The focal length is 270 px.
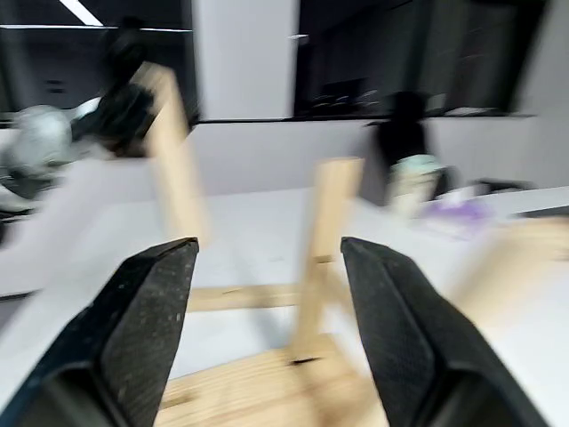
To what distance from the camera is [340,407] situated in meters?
0.250

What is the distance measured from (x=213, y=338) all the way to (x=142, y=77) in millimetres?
297

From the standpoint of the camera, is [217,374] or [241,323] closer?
[217,374]

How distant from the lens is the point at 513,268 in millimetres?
111

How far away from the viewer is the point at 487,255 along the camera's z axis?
0.388ft

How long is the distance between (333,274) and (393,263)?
18.0 centimetres

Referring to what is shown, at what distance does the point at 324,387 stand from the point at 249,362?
8.3 centimetres

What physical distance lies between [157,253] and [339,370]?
0.888ft

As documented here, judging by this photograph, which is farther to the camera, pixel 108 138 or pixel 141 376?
pixel 108 138

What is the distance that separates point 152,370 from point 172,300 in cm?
1.9

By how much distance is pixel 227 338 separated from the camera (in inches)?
13.82

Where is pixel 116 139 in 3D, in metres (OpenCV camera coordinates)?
(-0.132, -0.074, 0.223)

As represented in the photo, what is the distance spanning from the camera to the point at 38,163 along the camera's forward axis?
287 mm

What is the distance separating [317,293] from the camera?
0.274m

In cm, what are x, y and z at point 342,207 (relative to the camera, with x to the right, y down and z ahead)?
(6.3, -2.1, 26.0)

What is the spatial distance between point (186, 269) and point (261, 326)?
0.304m

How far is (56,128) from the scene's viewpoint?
0.898 ft

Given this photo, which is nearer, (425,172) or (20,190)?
(20,190)

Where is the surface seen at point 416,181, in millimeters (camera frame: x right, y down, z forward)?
(352, -123, 682)

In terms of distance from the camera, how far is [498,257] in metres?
0.114

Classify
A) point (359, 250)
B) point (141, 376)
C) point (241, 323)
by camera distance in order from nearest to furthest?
point (141, 376) → point (359, 250) → point (241, 323)

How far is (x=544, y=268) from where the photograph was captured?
0.374ft

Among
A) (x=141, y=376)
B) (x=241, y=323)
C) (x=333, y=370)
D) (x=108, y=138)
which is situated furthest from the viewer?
(x=241, y=323)
